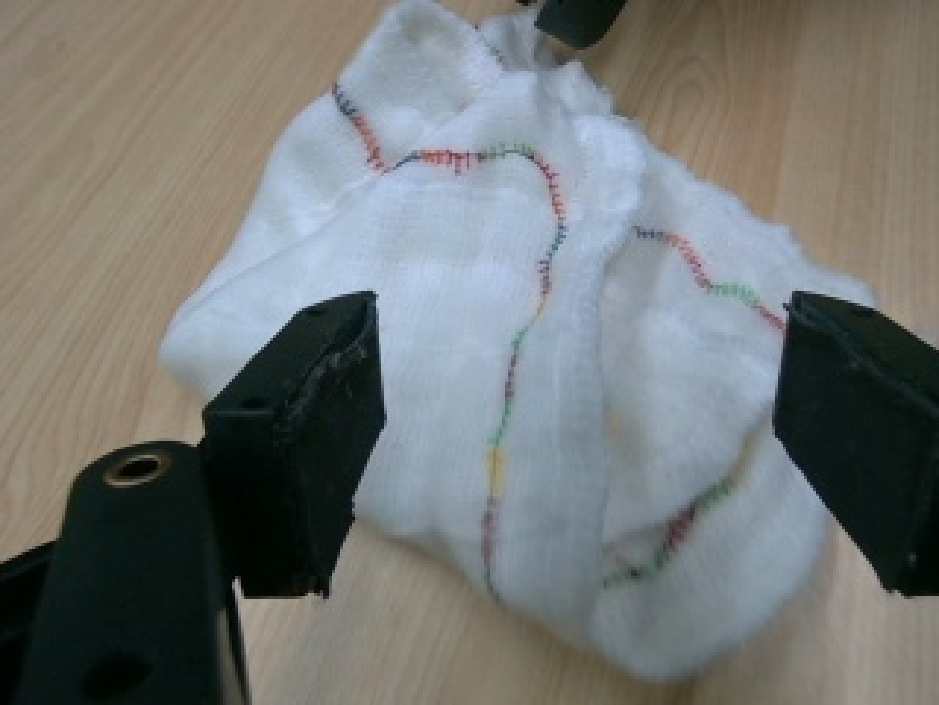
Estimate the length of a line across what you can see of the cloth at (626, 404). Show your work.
True span ≈ 18.8 cm
Endpoints: (280, 138), (815, 550)
Apparent span = √((815 − 280)² + (550 − 138)²) = 675 px
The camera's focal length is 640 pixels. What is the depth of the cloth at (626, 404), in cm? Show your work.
Depth = focal length × true span / apparent span = 640 × 18.8 / 675 = 17.8 cm
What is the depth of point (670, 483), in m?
0.141
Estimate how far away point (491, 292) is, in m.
0.172
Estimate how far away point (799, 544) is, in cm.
14.7
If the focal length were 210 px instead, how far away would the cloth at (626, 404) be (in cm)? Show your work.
Depth = focal length × true span / apparent span = 210 × 18.8 / 675 = 5.8 cm
